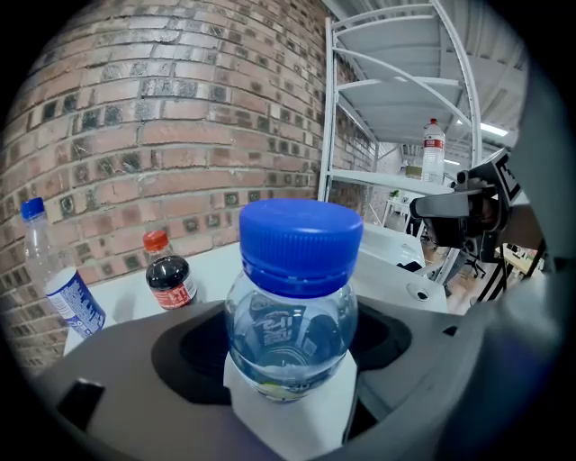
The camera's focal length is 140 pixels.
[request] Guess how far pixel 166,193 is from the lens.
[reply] I'd estimate 263 mm.
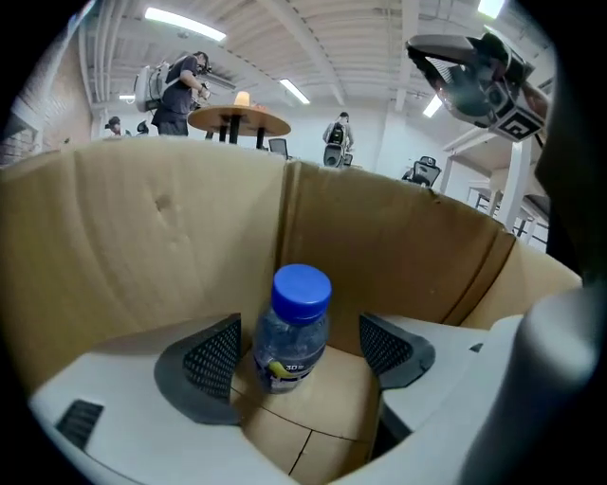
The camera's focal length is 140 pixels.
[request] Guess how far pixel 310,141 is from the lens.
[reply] I'd estimate 3850 mm.
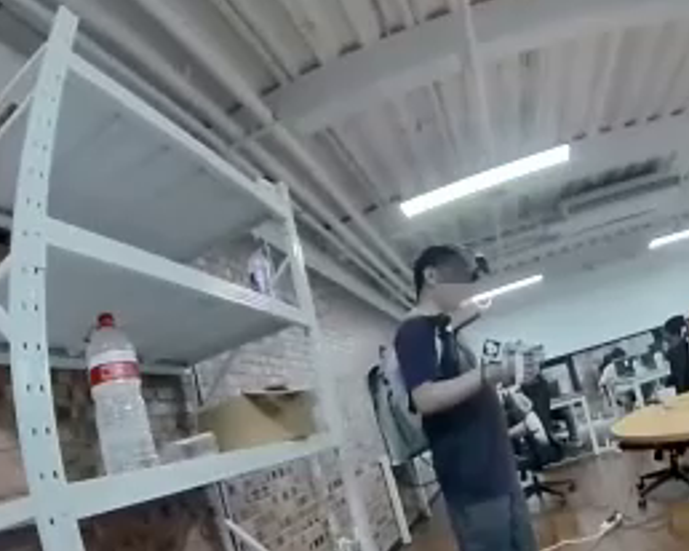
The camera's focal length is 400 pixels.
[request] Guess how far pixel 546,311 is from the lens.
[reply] I'd estimate 4527 mm.
